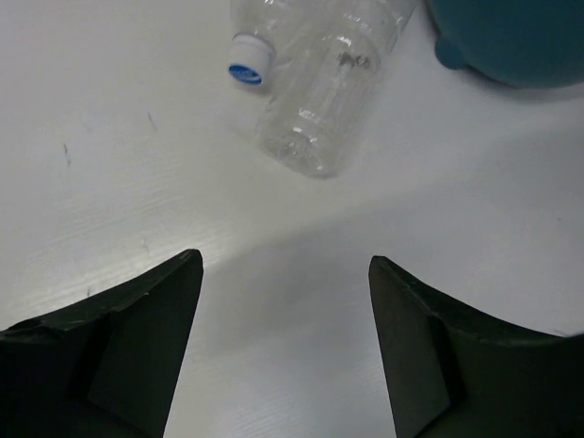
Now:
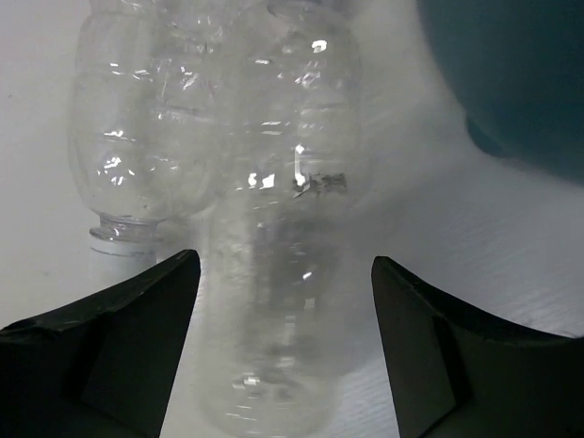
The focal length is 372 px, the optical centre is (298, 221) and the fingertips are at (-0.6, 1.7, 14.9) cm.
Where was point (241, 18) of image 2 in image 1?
out of view
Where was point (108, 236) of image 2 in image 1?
[250, 34]
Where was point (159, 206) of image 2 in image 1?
[273, 35]
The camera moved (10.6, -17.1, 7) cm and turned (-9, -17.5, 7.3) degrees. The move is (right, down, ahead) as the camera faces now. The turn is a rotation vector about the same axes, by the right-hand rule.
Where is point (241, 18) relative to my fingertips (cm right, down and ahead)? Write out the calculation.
Same point in image 1: out of view, so can't triangulate
Estimated depth ≈ 19.0 cm
Right of the camera = (x - centre x) * depth / focal length = (241 - 298) * 19.0 / 372 = -2.9 cm
Down from the camera = (y - centre y) * depth / focal length = (18 - 221) * 19.0 / 372 = -10.4 cm
Offset = (right, down, depth) - fingertips = (-2.9, -10.4, 19.0) - (-0.6, 1.7, 14.9) = (-2.3, -12.1, 4.1) cm
Would closing now pinch that exact spot? no
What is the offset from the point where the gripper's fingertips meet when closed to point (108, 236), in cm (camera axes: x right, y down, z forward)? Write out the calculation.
Same point in image 1: (250, 34)
Lens distortion: small
Without the rotation = (250, 34) rotated by (9, 17.5, -7.3) degrees = (336, -45)
Disparity in y = -45 - 236 = -281 px
Pixels from centre = -45 - 221 = -266 px
Depth = (focal length * move down - pixels from centre * move ahead) / disparity = (372 * (-17.1) - (-266) * 7) / (-281) = (-6361.2 - (-1862)) / (-281) = -4499.2 / (-281) = 16.0 cm
Right of the camera = (x - centre x) * depth / focal length = (108 - 298) * 16.0 / 372 = -8.2 cm
Down from the camera = (y - centre y) * depth / focal length = (236 - 221) * 16.0 / 372 = 0.6 cm
Offset = (right, down, depth) - fingertips = (-8.2, 0.6, 16.0) - (-0.6, 1.7, 14.9) = (-7.6, -1.1, 1.1) cm
Would closing now pinch that exact spot? no
